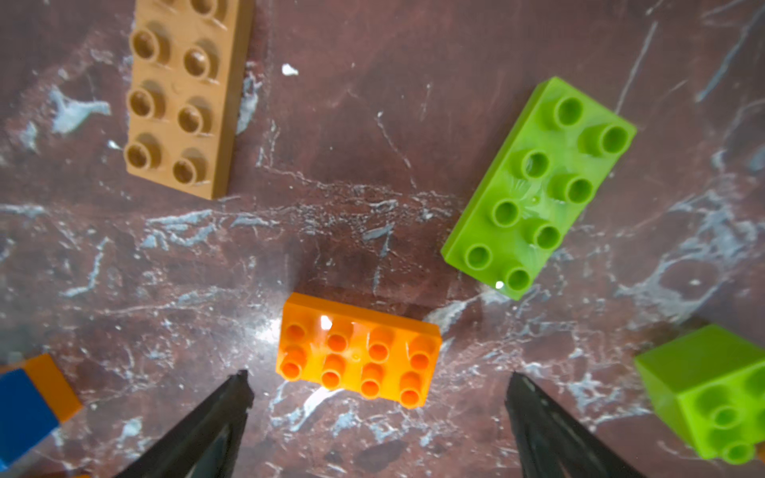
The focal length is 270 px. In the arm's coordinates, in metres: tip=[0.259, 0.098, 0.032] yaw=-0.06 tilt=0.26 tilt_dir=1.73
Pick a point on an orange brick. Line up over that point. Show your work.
Orange brick: pixel (349, 347)
Spot straight below the gripper: (378, 378)
Offset right in the picture ≈ -0.011 m
Offset up in the picture ≈ 0.010 m
Picture right, in the arm's axes = (cos(yaw), sin(yaw)) = (cos(-0.06), sin(-0.06)) = (0.998, -0.060)
Picture up, in the arm's axes = (-sin(yaw), cos(yaw)) = (0.060, 0.998)
Move = offset right × picture right + offset up × picture up = -0.011 × (0.998, -0.060) + 0.010 × (0.060, 0.998) = (-0.010, 0.011) m
Goal = tip + move = (0.259, 0.098) + (-0.010, 0.011) = (0.249, 0.109) m
Length of the move = √((-0.010)² + 0.011²) = 0.015 m
Lined up before the move (within 0.02 m)? 0.015 < 0.02, so yes
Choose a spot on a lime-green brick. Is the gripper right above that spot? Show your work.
Lime-green brick: pixel (567, 142)
Spot straight below the gripper: (378, 378)
Offset right in the picture ≈ 0.058 m
Offset up in the picture ≈ 0.079 m
Picture right, in the arm's axes = (cos(yaw), sin(yaw)) = (cos(-0.06), sin(-0.06)) = (0.998, -0.060)
Picture up, in the arm's axes = (-sin(yaw), cos(yaw)) = (0.060, 0.998)
Move = offset right × picture right + offset up × picture up = 0.058 × (0.998, -0.060) + 0.079 × (0.060, 0.998) = (0.063, 0.075) m
Goal = tip + move = (0.259, 0.098) + (0.063, 0.075) = (0.322, 0.173) m
Length of the move = √(0.063² + 0.075²) = 0.098 m
Lined up (within 0.02 m)? 0.098 ≥ 0.02, so no
